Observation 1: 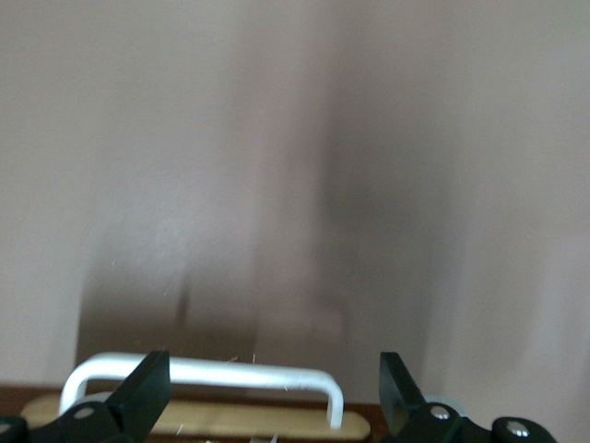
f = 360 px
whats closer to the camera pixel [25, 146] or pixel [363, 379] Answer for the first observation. Pixel [25, 146].
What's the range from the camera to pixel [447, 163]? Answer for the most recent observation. 389 millimetres.
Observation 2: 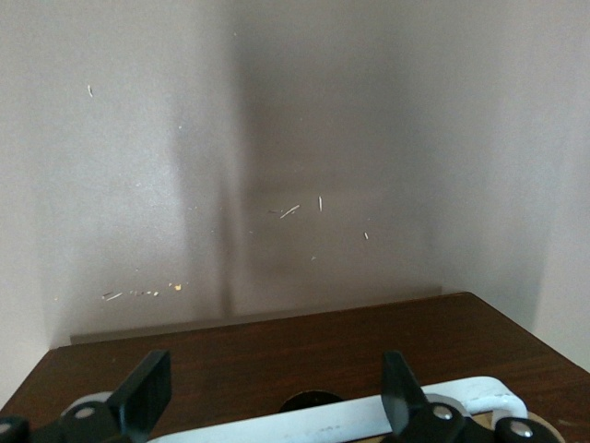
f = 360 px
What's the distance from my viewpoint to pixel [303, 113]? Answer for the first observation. 365 millimetres.
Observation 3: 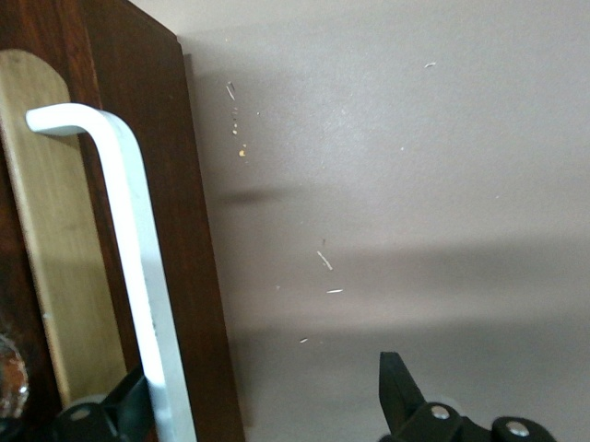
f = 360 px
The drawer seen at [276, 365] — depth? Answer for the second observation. 224 millimetres.
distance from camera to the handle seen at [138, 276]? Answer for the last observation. 123 millimetres.
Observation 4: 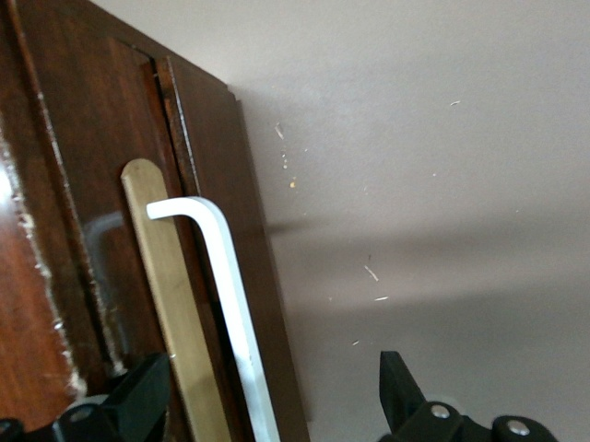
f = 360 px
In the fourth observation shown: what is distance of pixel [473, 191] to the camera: 278 millimetres.
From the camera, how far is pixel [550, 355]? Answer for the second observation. 226 millimetres.
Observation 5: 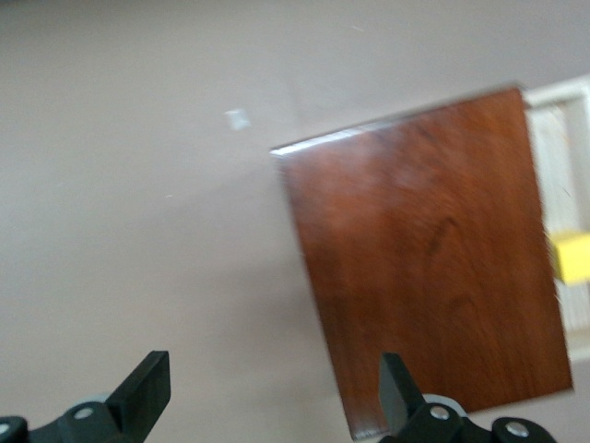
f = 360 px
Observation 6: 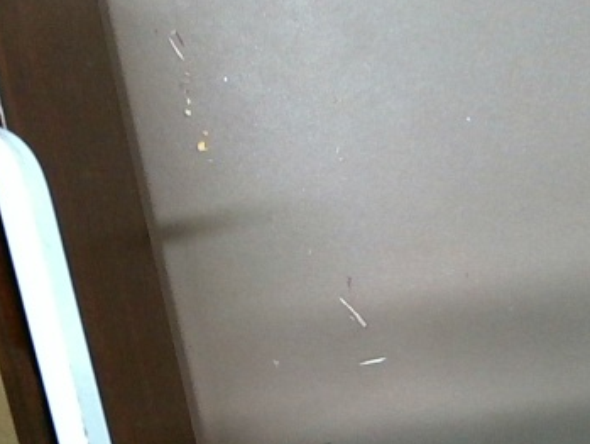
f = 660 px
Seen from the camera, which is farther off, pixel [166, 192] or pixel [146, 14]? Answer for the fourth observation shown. Pixel [146, 14].
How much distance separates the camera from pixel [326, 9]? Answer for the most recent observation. 285 millimetres.
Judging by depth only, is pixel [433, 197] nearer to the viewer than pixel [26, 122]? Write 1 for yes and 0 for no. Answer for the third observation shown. 0
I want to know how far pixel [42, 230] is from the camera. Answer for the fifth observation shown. 594 millimetres.
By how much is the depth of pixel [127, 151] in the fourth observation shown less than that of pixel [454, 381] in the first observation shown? 246 millimetres.
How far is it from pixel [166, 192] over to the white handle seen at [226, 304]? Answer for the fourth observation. 67 millimetres.
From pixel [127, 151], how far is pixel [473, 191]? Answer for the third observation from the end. 244 millimetres.
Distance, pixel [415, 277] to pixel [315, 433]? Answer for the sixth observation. 86 millimetres.
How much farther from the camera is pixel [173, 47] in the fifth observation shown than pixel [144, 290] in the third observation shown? 423 millimetres.
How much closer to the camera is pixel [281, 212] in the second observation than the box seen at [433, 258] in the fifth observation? 107 millimetres.
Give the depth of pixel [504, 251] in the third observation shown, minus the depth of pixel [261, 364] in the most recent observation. -67 millimetres.
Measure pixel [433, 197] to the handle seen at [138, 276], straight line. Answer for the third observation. 191 millimetres.
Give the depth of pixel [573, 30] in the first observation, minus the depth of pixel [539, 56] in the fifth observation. -138 millimetres.
